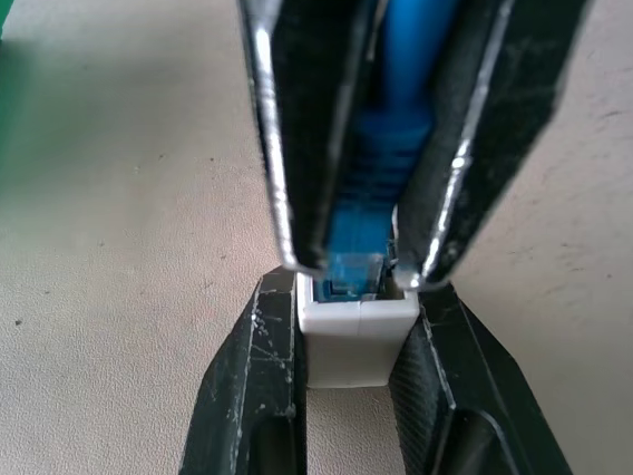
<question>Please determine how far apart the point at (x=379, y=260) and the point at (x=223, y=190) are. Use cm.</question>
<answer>6.6 centimeters.</answer>
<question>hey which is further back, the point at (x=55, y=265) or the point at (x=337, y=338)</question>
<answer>The point at (x=55, y=265).</answer>
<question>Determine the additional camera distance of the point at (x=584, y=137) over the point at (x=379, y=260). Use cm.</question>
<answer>6.0 centimeters.</answer>
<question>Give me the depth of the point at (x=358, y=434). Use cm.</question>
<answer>7.8 centimeters.</answer>
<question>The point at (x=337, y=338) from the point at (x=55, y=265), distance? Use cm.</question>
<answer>7.7 centimeters.</answer>
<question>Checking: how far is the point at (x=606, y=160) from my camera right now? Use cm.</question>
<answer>11.6 centimeters.</answer>
